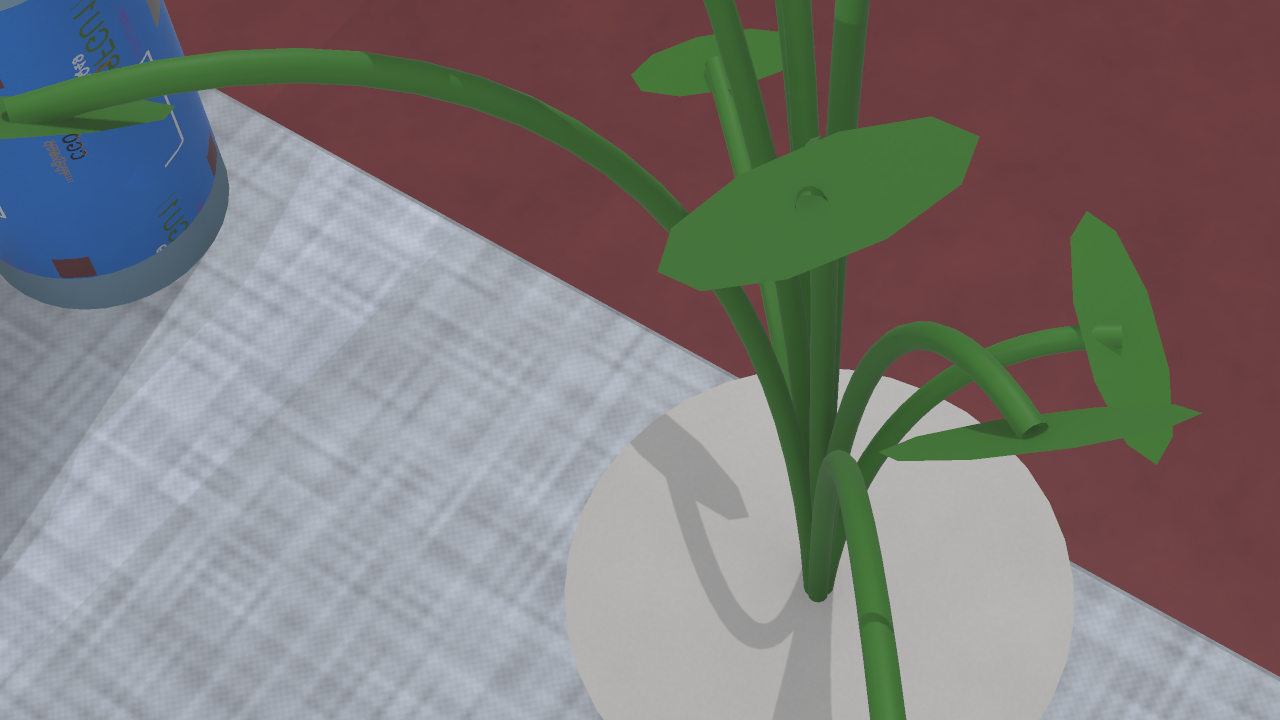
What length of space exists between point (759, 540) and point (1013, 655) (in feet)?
0.178

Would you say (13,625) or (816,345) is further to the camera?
(13,625)

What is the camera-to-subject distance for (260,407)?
0.556 m

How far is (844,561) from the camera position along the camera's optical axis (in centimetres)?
42.6

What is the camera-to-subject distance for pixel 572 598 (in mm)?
425

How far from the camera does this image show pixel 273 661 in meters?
0.519

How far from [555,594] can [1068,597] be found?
0.148 m

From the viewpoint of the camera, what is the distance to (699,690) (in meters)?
0.414

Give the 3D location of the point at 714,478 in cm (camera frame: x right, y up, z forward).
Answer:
(1.5, -2.4, 43.7)

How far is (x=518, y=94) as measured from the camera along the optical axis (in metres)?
0.265

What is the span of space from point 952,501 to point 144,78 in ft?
0.769

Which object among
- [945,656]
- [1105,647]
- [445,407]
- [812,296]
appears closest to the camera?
[812,296]

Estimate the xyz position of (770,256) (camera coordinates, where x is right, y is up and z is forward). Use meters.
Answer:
(0.015, 0.012, 0.248)

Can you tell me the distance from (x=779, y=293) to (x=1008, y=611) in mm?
112

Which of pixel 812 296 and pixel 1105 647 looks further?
pixel 1105 647

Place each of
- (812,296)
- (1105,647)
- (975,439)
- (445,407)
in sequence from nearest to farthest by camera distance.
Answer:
(975,439) → (812,296) → (1105,647) → (445,407)

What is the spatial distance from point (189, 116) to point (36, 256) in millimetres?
53

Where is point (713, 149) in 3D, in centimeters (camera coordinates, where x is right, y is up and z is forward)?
(5.8, 16.7, 172.0)

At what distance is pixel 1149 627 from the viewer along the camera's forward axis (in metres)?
0.511

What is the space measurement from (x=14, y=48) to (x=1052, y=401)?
3.906ft

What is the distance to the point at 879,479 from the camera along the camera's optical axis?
17.11 inches

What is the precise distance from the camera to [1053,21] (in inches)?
69.55

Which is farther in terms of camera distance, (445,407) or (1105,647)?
(445,407)
